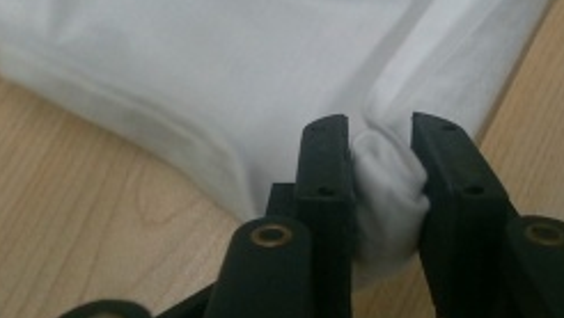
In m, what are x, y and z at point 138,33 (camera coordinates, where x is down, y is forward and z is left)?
(-0.037, 0.146, 0.041)

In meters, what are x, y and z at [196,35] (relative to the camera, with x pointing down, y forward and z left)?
(-0.036, 0.144, 0.024)

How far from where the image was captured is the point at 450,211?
7.6 cm

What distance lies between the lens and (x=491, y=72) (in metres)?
0.127

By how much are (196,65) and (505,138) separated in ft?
0.288

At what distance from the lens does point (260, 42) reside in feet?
0.463

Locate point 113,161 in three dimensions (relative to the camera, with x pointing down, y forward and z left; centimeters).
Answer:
(0.0, 14.1, 4.6)

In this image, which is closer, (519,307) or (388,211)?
(519,307)

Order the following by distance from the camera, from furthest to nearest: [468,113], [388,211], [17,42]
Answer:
[17,42] > [468,113] > [388,211]

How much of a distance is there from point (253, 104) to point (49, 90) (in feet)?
0.183

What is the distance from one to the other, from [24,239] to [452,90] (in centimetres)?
11.9

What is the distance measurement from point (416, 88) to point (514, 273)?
0.233ft

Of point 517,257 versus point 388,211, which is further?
point 388,211

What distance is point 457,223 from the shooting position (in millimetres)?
74

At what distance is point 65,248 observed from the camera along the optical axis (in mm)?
136

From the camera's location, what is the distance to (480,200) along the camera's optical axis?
2.84 inches

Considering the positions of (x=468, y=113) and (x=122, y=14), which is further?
(x=122, y=14)

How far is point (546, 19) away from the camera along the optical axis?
0.136m

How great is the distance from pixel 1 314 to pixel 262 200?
0.073 metres

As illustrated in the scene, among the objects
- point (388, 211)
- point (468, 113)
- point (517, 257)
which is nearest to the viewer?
point (517, 257)

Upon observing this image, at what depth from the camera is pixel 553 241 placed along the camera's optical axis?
6.7cm

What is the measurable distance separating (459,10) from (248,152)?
70 millimetres

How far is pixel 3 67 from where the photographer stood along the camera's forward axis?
0.145 m
